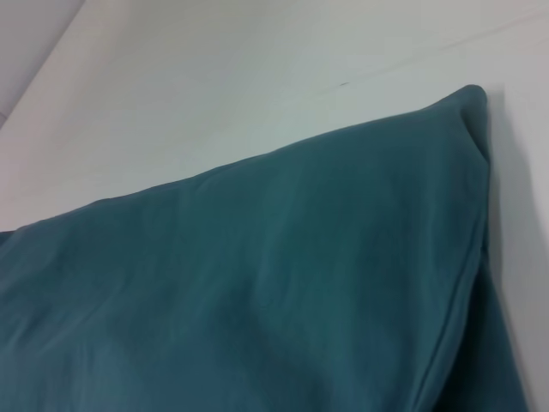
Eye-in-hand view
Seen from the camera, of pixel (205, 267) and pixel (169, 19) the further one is pixel (169, 19).
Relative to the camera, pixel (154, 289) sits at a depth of 0.374 m.
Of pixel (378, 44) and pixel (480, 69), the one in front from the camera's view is pixel (480, 69).
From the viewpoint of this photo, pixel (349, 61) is 0.405 m away.
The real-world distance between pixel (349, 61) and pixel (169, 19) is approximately 0.403 m.
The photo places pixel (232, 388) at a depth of 0.281 m.
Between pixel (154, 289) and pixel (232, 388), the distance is 0.120 m.
